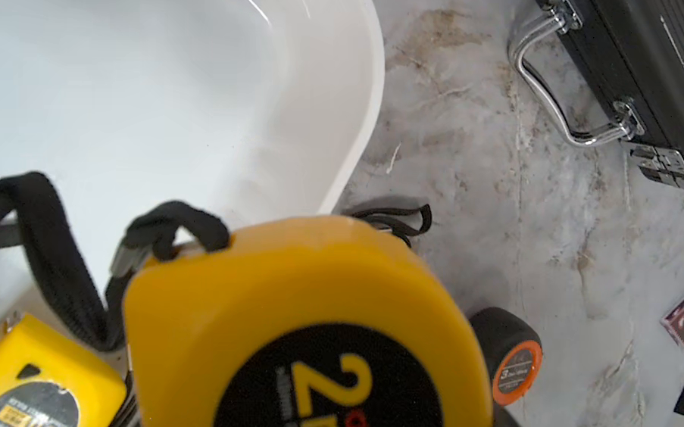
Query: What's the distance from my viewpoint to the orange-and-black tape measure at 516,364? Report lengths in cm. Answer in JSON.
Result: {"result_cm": 34.5}
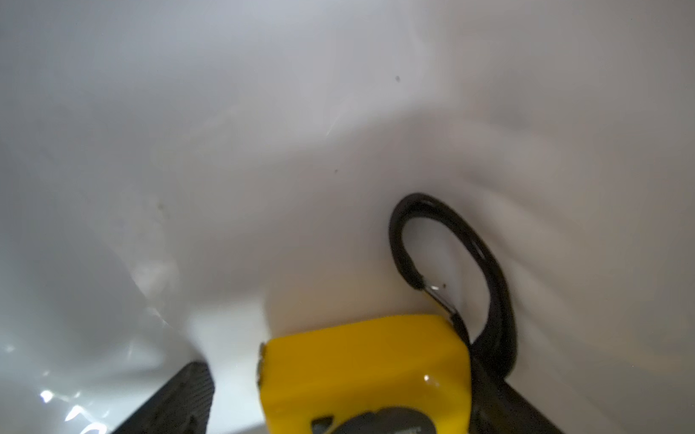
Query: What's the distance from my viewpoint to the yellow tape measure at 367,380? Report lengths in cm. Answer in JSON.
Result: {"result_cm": 7.6}
